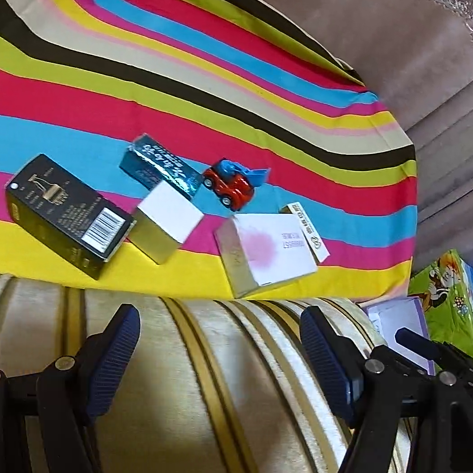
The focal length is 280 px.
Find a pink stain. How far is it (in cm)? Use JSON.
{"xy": [268, 254], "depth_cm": 23.2}
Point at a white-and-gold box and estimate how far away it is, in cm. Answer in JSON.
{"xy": [167, 223], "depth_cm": 17.8}
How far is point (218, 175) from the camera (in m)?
0.268
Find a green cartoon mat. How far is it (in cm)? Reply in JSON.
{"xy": [448, 297], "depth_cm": 59.5}
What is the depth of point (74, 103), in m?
0.232
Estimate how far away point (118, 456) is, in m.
0.076
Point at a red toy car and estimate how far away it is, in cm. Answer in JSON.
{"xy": [230, 185], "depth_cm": 26.5}
